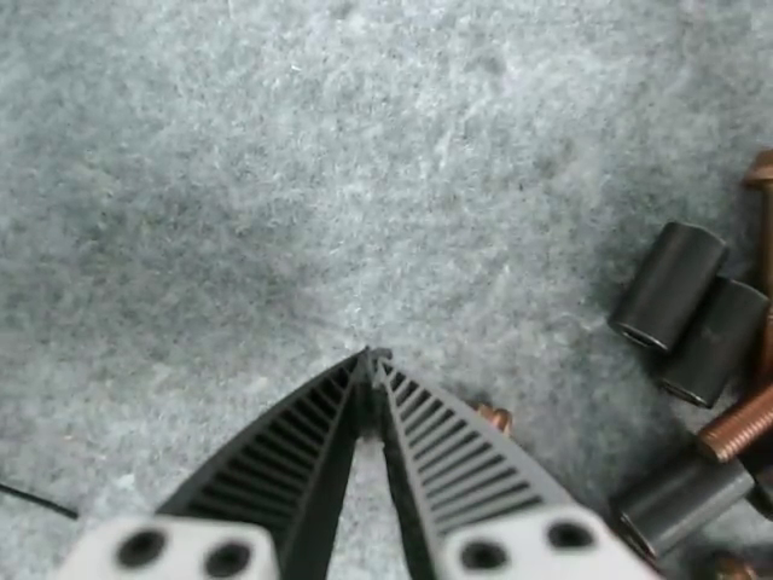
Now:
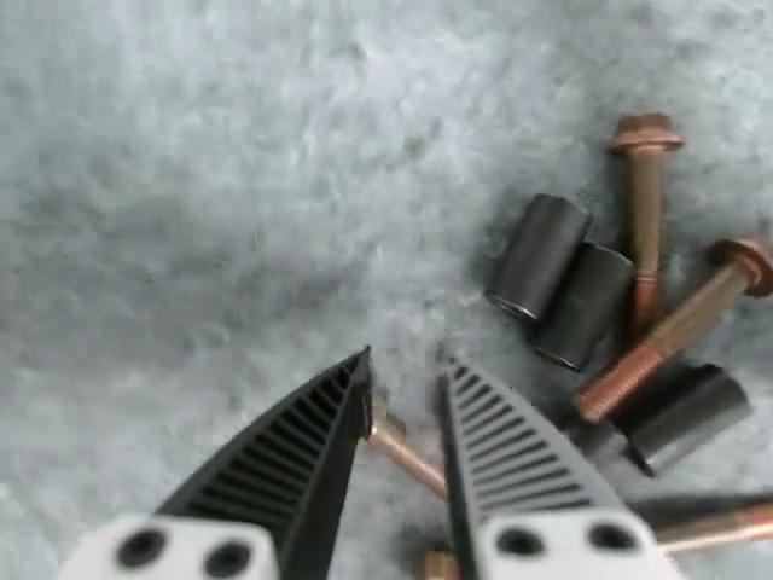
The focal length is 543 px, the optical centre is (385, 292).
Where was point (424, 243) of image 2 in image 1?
[550, 264]
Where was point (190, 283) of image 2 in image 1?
[315, 288]
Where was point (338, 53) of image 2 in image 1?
[474, 67]
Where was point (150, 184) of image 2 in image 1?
[281, 187]
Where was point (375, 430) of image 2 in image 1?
hidden
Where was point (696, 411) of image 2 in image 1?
out of view
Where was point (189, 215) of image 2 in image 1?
[317, 221]
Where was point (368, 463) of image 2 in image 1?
hidden
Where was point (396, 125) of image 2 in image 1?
[528, 142]
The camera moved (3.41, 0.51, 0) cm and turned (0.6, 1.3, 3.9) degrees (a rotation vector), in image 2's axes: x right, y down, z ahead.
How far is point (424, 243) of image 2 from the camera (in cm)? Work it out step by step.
Same point in image 1: (550, 264)
Lens distortion: small
Without the rotation = (550, 264) rotated by (-0.6, -1.3, -3.9) degrees = (534, 259)
Disparity in x = 534 − 424 = 110 px
Pixels from centre = 534 − 385 = 149 px
Depth = (focal length × move right − pixels from centre × move ahead) ÷ disparity = (543 × 3.41 − 149 × 0) ÷ 110 = (1851.63 − 0) ÷ 110 = 1851.63 ÷ 110 = 16.8 cm
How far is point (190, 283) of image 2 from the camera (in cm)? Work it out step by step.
Same point in image 1: (315, 288)
Lens distortion: small
Without the rotation = (315, 288) rotated by (-0.6, -1.3, -3.9) degrees = (303, 299)
Disparity in x = 303 − 190 = 113 px
Pixels from centre = 303 − 385 = -82 px
Depth = (focal length × move right − pixels from centre × move ahead) ÷ disparity = (543 × 3.41 − (-82) × 0) ÷ 113 = (1851.63 − 0) ÷ 113 = 1851.63 ÷ 113 = 16.4 cm
